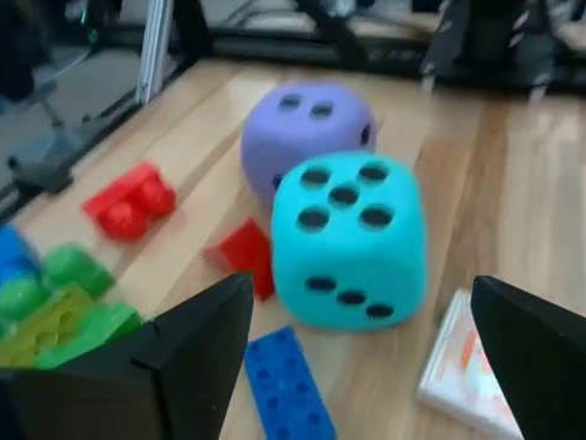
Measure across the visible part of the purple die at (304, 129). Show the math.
True size ≈ 9.7 cm
Edges: (243, 165), (358, 98)
Size in the image = √((358 − 243)² + (165 − 98)²) = 133 px
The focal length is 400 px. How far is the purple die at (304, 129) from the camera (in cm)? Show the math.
Distance = focal length × true size ÷ size in the image = 400 × 9.7 ÷ 133 = 29.2 cm
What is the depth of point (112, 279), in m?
0.285
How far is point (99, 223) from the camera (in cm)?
30.4
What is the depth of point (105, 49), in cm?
58.4
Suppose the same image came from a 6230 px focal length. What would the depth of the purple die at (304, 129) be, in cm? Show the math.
Distance = focal length × true size ÷ size in the image = 6230 × 9.7 ÷ 133 = 454.4 cm
